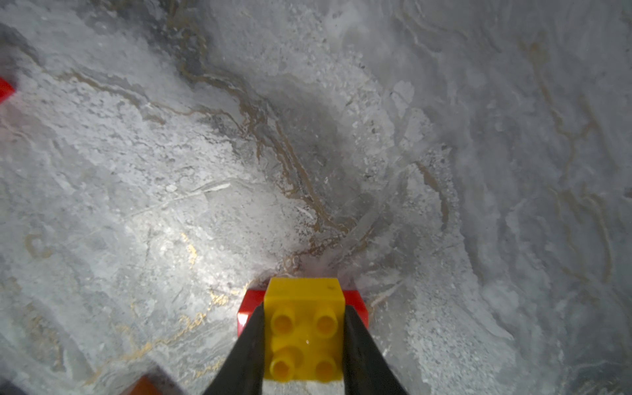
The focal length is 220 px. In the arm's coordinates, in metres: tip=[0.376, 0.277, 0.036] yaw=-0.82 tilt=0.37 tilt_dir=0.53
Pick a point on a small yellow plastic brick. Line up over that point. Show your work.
Small yellow plastic brick: pixel (303, 303)
Going straight down, the gripper lands at: (308, 319)
Error right in the image ≈ -0.002 m
Error up in the image ≈ 0.013 m
Image right, in the arm's axes = (cos(yaw), sin(yaw)) = (cos(-0.82), sin(-0.82)) = (0.682, -0.731)
Image up, in the arm's axes = (-sin(yaw), cos(yaw)) = (0.731, 0.682)
Move = error right * image right + error up * image up = -0.002 * (0.682, -0.731) + 0.013 * (0.731, 0.682) = (0.008, 0.010) m
New position = tip + move = (0.376, 0.277) + (0.008, 0.010) = (0.384, 0.287) m
Distance to move = sqrt(0.008^2 + 0.010^2) = 0.013 m
Lined up to begin with (within 0.02 m)? 0.013 < 0.02, so yes
